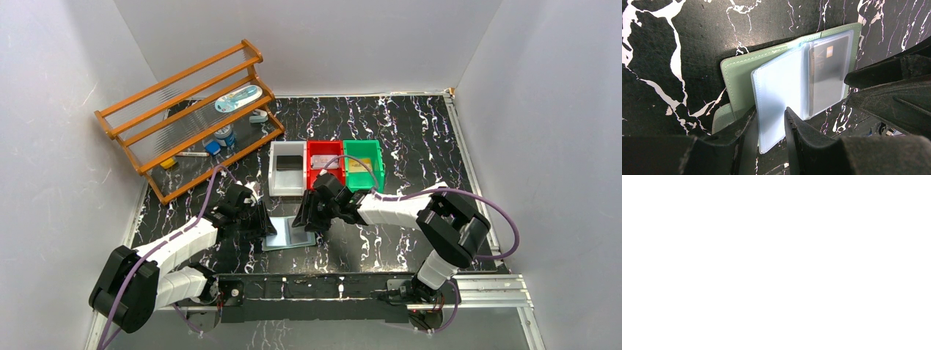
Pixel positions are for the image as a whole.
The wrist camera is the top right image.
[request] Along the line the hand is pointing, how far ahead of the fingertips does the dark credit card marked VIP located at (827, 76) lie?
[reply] 4.1 centimeters.
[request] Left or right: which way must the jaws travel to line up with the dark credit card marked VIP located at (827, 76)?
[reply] Right.
